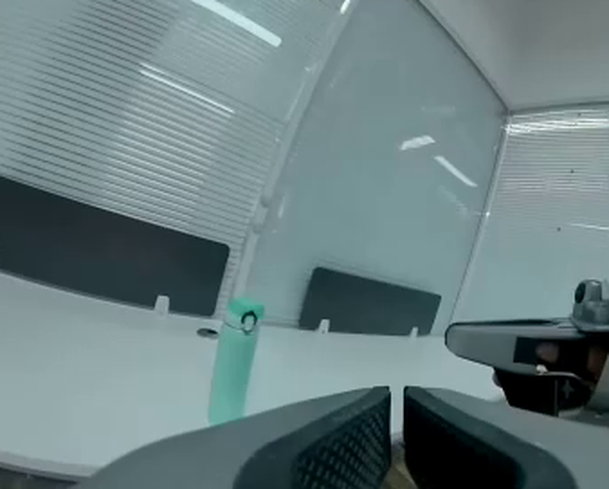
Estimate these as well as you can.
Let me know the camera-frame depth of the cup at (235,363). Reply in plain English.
Somewhere near 16.8 in.

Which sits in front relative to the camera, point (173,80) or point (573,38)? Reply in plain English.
Point (173,80) is closer to the camera.

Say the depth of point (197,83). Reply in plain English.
Somewhere near 31.5 in.

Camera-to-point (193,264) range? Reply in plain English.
About 33.1 in from the camera.

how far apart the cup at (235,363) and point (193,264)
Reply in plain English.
roughly 19.1 in

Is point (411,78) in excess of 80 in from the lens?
no

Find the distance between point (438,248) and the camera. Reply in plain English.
Close to 51.6 in.

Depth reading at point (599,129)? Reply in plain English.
About 33.7 in from the camera.

